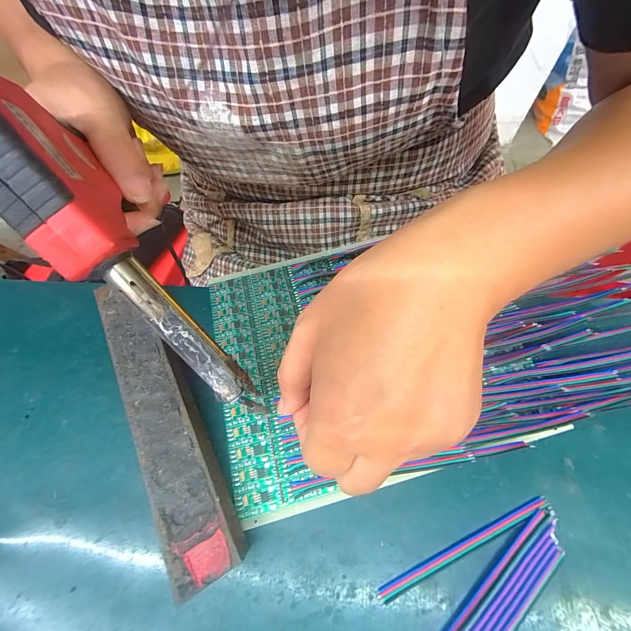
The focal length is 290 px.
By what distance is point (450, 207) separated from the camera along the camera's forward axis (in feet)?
0.389

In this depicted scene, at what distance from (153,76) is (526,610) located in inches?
12.43

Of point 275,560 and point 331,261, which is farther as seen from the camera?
point 331,261

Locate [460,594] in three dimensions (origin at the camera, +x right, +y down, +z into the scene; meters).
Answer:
(0.069, 0.133, 0.139)

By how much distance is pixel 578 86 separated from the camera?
1.164 m

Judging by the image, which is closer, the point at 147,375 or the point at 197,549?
the point at 197,549

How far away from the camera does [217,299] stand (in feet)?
0.716

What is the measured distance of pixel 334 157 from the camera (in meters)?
0.178

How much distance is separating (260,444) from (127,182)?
16.4 centimetres

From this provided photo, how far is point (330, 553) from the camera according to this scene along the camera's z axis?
0.487ft

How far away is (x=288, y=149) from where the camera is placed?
0.558 ft

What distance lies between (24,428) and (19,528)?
0.056 metres

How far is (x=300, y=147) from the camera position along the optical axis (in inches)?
6.62

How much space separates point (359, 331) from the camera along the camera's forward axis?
11.1 centimetres

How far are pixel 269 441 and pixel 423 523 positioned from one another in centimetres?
9.2

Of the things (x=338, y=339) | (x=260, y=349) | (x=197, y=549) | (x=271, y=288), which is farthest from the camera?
(x=271, y=288)

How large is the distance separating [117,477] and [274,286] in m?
0.153

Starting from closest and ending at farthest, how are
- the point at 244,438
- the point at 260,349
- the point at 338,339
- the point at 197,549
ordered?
the point at 338,339 < the point at 197,549 < the point at 244,438 < the point at 260,349

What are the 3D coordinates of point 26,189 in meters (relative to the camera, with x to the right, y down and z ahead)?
(-0.105, -0.046, 0.106)

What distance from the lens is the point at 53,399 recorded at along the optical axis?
18.9 cm

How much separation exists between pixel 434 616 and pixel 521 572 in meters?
0.048

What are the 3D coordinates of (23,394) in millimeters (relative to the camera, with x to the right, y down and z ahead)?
(-193, 52, 192)

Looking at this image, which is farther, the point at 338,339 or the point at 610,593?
the point at 610,593
